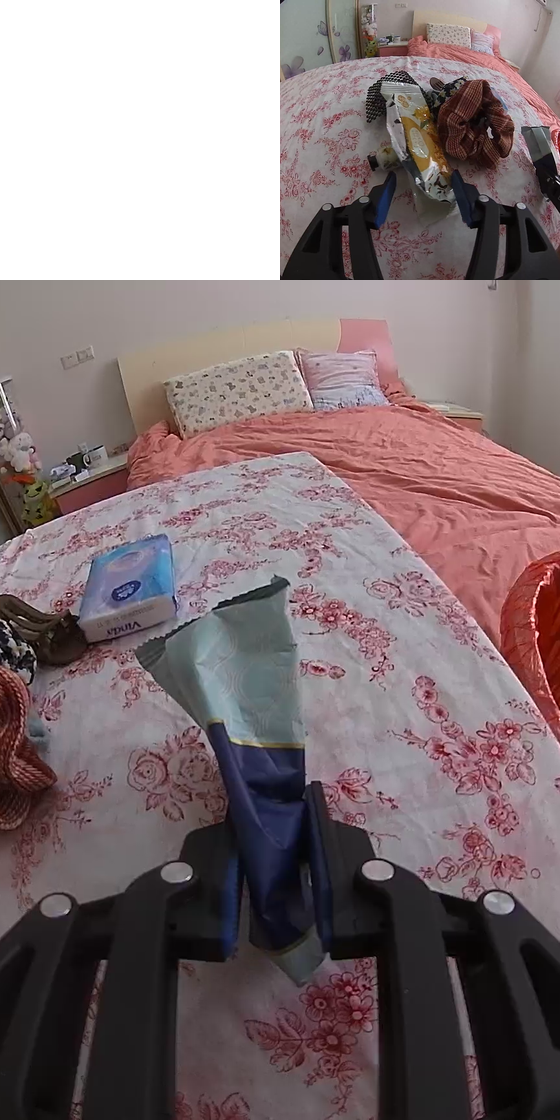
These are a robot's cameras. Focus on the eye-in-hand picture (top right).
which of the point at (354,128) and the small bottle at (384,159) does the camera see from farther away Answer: the point at (354,128)
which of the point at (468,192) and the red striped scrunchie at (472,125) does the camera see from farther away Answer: the red striped scrunchie at (472,125)
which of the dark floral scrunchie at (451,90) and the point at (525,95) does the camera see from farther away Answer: the point at (525,95)
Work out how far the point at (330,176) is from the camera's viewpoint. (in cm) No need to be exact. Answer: about 12 cm
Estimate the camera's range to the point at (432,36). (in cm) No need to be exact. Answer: about 144 cm
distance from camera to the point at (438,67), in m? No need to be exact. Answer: about 0.31 m
